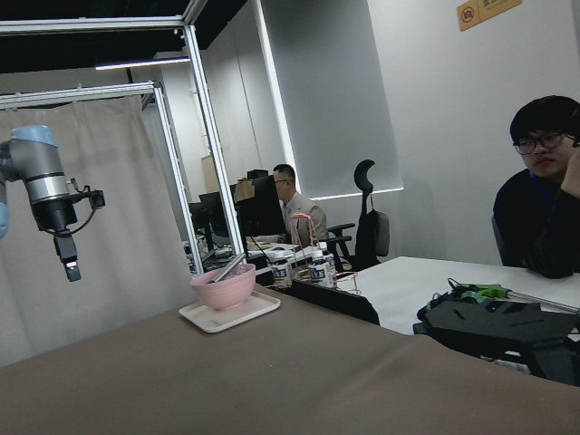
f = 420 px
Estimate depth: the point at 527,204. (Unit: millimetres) 1306 mm.
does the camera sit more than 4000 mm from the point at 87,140 No.
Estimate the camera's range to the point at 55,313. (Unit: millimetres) 1722 mm.
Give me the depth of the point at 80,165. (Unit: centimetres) 180.6 cm.
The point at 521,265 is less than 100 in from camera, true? Yes.
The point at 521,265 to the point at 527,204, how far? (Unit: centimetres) 19.9 cm.
